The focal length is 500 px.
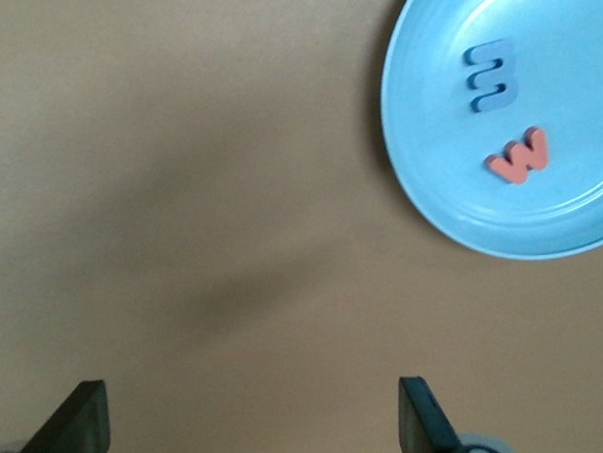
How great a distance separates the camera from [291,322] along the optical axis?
1.064 ft

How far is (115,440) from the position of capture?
34.6 cm

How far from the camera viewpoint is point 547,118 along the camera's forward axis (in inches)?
11.26

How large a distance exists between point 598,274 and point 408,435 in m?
0.255

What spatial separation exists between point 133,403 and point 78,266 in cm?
10.6

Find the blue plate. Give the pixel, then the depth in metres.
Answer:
(589, 217), 0.300 metres

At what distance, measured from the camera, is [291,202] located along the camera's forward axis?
29.6cm

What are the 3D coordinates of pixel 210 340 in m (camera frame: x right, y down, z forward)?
(-0.059, 0.074, 0.324)

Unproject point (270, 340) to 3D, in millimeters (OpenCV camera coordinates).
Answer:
(-20, 75, 328)

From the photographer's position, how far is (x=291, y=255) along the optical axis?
308 millimetres

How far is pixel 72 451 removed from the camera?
12.4 cm

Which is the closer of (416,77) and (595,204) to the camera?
(416,77)

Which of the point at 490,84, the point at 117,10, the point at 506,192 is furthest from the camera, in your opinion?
the point at 506,192

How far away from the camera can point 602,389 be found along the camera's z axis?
0.365 meters

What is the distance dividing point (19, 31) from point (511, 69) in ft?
0.872

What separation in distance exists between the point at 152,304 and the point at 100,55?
152 millimetres

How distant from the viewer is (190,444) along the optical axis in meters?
0.352

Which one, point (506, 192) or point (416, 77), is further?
point (506, 192)
